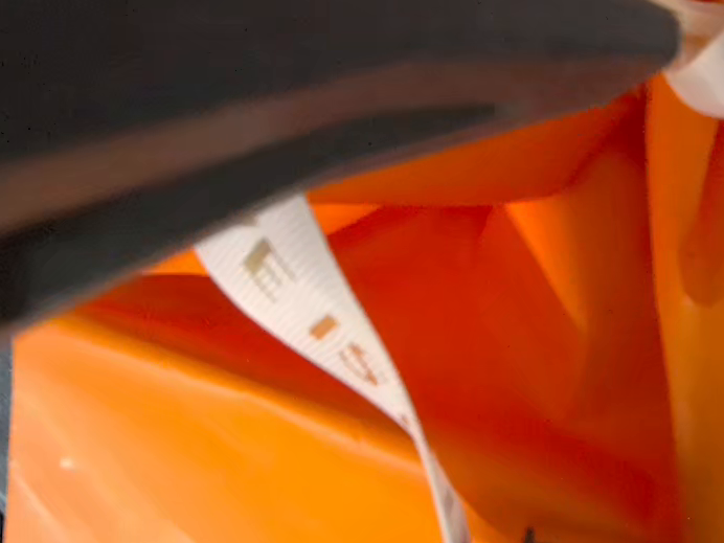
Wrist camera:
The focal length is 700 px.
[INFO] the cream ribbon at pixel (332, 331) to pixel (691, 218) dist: 0.05 meters
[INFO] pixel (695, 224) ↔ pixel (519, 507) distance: 0.04 meters
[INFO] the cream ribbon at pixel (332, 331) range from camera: 0.09 meters
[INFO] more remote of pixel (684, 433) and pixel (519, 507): pixel (519, 507)
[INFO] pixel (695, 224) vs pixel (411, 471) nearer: pixel (695, 224)
